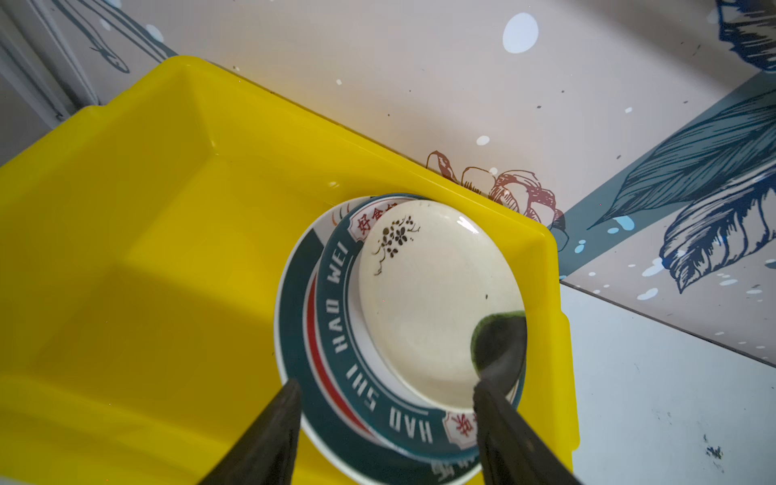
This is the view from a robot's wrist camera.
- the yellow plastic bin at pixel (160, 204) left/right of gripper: Left.
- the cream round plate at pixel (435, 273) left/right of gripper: Right.
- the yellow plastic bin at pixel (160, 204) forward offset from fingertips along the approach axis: 17.5 cm.
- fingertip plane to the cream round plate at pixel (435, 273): 13.1 cm.
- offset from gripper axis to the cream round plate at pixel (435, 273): 4.3 cm right, then 4.1 cm down.
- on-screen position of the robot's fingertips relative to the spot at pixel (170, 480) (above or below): Above.
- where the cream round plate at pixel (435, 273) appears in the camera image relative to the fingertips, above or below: Above.
